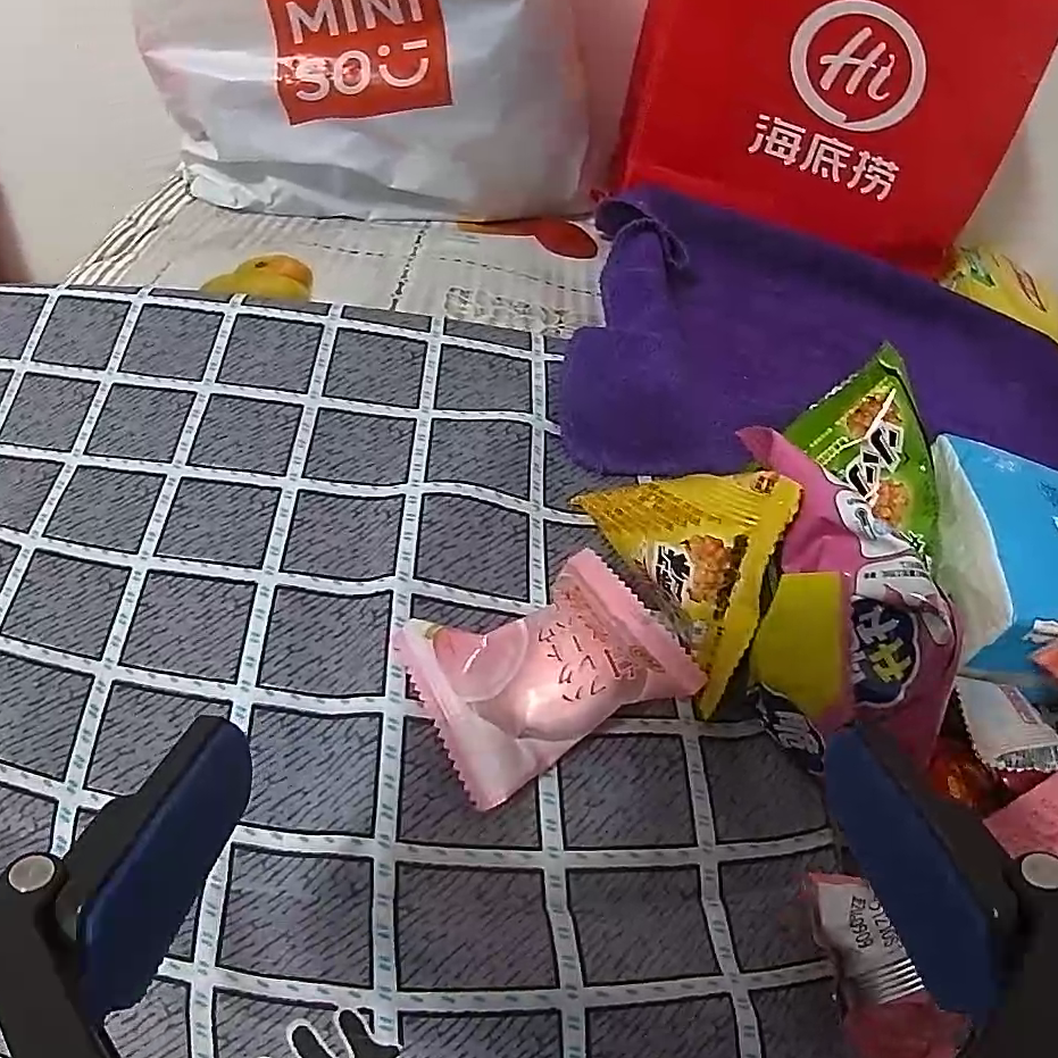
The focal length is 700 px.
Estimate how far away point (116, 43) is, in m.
0.369
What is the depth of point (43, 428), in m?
0.214
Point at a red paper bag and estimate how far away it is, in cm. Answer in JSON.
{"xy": [848, 66], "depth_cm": 30.5}
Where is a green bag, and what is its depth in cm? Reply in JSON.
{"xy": [871, 447], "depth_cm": 21.4}
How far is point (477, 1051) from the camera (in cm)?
12.4
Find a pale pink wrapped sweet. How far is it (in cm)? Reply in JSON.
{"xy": [541, 674], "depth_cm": 17.6}
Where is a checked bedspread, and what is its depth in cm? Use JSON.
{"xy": [189, 555], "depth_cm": 19.9}
